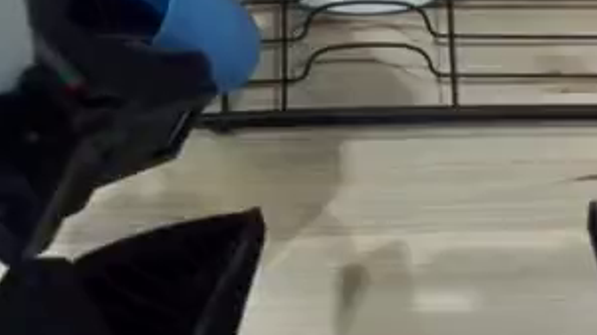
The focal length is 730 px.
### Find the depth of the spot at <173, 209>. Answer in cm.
approximately 47.6 centimeters

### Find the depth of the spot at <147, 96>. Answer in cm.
approximately 23.9 centimeters

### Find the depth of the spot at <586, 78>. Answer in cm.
approximately 45.8 centimeters

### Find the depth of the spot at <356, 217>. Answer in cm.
approximately 46.2 centimeters

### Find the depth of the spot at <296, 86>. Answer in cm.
approximately 48.0 centimeters

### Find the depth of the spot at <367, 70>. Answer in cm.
approximately 47.8 centimeters

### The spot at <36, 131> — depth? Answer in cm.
approximately 21.6 centimeters

